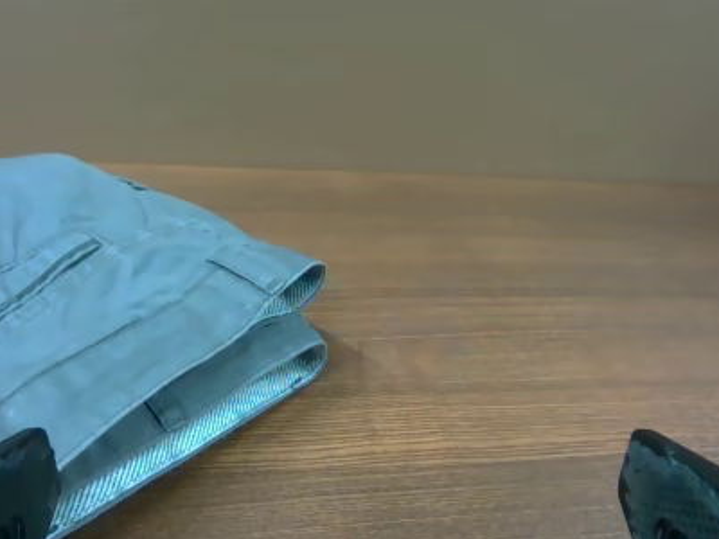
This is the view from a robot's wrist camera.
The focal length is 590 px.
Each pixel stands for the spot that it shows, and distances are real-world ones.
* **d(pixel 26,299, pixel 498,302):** 32 centimeters.
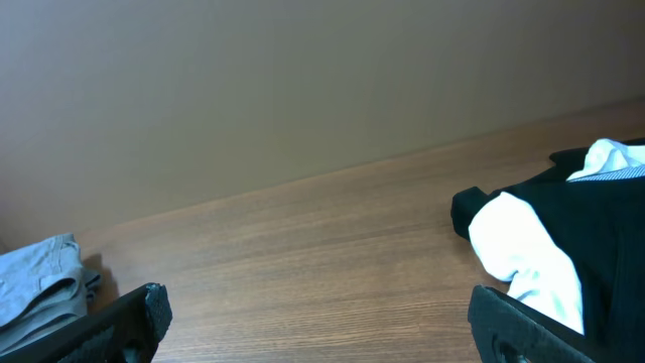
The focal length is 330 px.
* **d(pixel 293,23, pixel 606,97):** 51 centimeters.
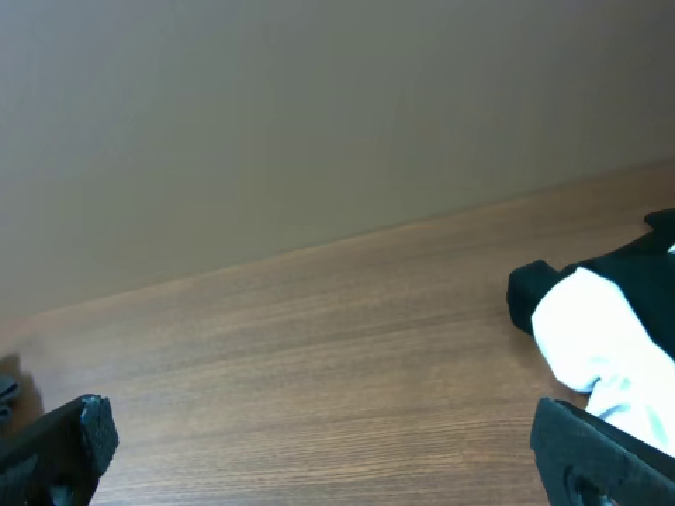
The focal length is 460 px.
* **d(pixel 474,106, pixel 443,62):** 6 centimeters.
